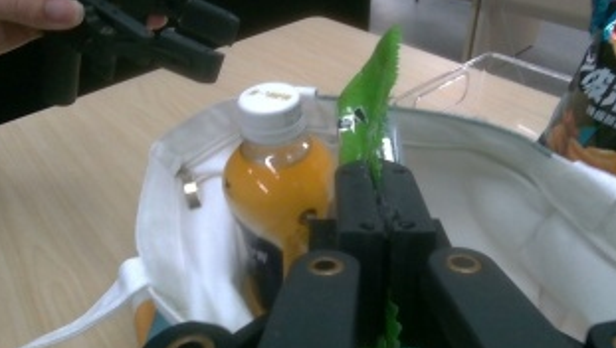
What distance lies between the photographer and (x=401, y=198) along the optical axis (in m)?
0.087

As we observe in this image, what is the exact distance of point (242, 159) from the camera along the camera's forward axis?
0.694ft

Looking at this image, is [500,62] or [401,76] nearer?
[500,62]

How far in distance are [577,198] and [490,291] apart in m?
0.152

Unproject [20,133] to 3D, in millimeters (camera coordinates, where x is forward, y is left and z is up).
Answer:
(510, 330, 47)

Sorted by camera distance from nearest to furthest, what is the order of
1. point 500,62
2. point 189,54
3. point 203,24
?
point 189,54
point 203,24
point 500,62

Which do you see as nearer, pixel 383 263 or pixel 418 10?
pixel 383 263

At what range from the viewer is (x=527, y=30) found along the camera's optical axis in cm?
182.9

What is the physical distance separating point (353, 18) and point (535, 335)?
163.5cm

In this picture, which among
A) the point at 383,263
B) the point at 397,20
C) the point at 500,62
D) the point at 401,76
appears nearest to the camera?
the point at 383,263

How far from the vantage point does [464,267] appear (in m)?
0.069

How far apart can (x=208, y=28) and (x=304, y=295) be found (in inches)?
11.72

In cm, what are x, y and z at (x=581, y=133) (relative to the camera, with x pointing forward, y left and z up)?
(30.2, -19.9, 3.0)

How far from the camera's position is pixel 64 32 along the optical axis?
259 millimetres

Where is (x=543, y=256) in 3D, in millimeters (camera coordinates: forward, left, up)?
(222, -125, -44)

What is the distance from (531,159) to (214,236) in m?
0.195

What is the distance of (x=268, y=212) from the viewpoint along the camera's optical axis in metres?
0.210

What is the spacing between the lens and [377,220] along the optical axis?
8.2 cm

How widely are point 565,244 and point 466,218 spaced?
0.082 meters

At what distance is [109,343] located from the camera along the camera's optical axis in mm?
297

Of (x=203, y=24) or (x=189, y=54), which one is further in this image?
(x=203, y=24)

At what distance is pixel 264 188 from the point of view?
0.679 ft

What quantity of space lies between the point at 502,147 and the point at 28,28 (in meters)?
0.308
